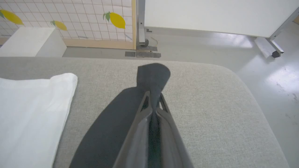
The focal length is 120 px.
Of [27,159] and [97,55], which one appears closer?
[27,159]

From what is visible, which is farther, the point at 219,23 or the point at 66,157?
the point at 219,23

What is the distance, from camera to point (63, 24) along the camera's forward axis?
0.650 m

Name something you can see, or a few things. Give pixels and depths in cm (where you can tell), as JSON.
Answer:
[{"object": "black sleeve", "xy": [152, 74]}, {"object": "white board", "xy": [210, 13], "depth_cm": 76.1}, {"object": "grey floor", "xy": [233, 46]}]

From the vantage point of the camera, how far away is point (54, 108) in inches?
7.74

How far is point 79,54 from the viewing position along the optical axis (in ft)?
2.523

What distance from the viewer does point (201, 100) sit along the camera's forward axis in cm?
25.1

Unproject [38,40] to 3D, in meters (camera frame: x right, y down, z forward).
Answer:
(-0.632, -0.249, 0.632)

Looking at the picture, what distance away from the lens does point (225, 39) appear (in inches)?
40.32

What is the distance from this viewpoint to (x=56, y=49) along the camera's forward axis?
0.694 metres

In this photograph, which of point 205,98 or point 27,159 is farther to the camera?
point 205,98

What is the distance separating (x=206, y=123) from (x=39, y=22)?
3.123 feet

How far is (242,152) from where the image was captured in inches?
7.76

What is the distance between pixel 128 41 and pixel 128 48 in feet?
0.176

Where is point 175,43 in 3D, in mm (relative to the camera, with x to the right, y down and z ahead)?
(232, -340, 987)

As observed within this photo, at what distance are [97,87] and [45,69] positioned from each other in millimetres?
141

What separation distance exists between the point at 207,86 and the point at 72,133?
0.295 metres

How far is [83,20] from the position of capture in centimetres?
63.5
